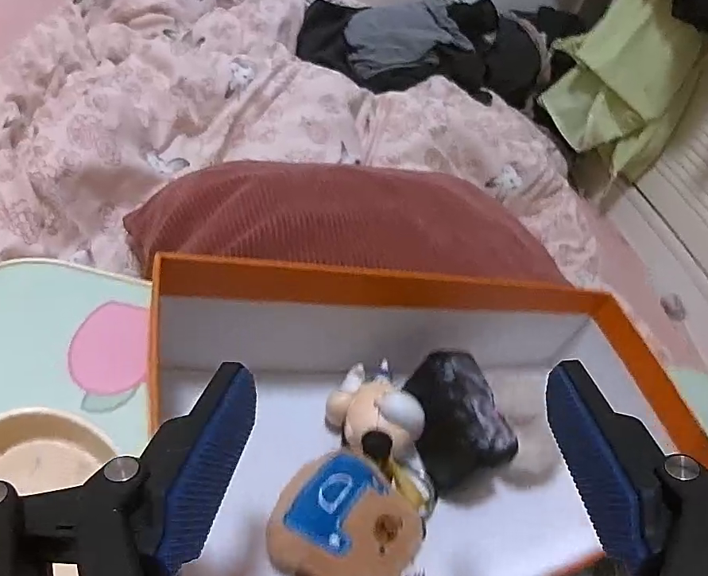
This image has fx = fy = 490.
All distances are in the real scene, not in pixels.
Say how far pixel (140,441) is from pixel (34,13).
About 93.9 cm
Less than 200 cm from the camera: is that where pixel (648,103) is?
Yes
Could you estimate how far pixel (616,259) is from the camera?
About 91.5 cm
